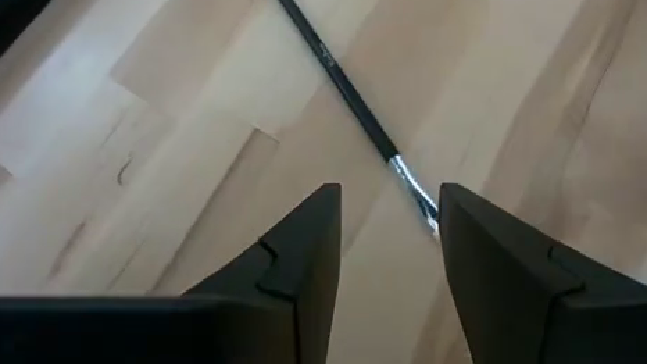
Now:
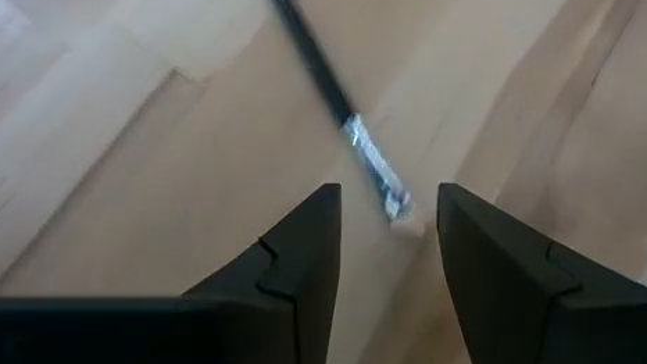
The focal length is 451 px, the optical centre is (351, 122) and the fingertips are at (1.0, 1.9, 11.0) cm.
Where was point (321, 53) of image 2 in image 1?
[366, 105]
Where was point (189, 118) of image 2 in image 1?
[270, 166]
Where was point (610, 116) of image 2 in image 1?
[607, 130]
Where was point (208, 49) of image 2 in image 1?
[279, 111]
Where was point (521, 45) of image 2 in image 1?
[526, 80]
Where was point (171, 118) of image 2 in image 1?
[257, 167]
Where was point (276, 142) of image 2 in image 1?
[337, 178]
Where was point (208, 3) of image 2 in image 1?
[275, 76]
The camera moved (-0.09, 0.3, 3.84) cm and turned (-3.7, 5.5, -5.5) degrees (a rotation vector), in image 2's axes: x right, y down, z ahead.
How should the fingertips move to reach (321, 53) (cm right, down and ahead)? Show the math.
Same point in image 1: (366, 105)
Lens distortion: small
With the camera's turn undone = (366, 105) rotated by (3.7, -5.5, 5.5) degrees = (326, 75)
Shift in y = 75 - 53 = 22 px
Pixels from centre = 75 - 122 = -47 px
Depth = (focal length * move down - pixels from centre * move ahead) / shift = (451 * 0.3 - (-47) * 3.84) / 22 = (135.3 - (-180.48)) / 22 = 315.78 / 22 = 14.4 cm
Right of the camera = (x - centre x) * depth / focal length = (321 - 351) * 14.4 / 451 = -1.0 cm
Down from the camera = (y - centre y) * depth / focal length = (53 - 122) * 14.4 / 451 = -2.2 cm
Offset = (right, down, depth) - fingertips = (-1.0, -2.2, 14.4) - (1.0, 1.9, 11.0) = (-2.0, -4.1, 3.4) cm
Between the fingers? no
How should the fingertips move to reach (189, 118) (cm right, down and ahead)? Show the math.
Same point in image 1: (270, 166)
Lens distortion: small
With the camera's turn undone = (270, 166) rotated by (3.7, -5.5, 5.5) degrees = (222, 127)
Shift in x = 222 - 189 = 33 px
Pixels from centre = 222 - 351 = -129 px
Depth = (focal length * move right - pixels from centre * move ahead) / shift = (451 * (-0.09) - (-129) * 3.84) / 33 = (-40.59 - (-495.36)) / 33 = 454.77 / 33 = 13.8 cm
Right of the camera = (x - centre x) * depth / focal length = (189 - 351) * 13.8 / 451 = -5.0 cm
Down from the camera = (y - centre y) * depth / focal length = (118 - 122) * 13.8 / 451 = -0.1 cm
Offset = (right, down, depth) - fingertips = (-5.0, -0.1, 13.8) - (1.0, 1.9, 11.0) = (-6.0, -2.0, 2.8) cm
Between the fingers? no
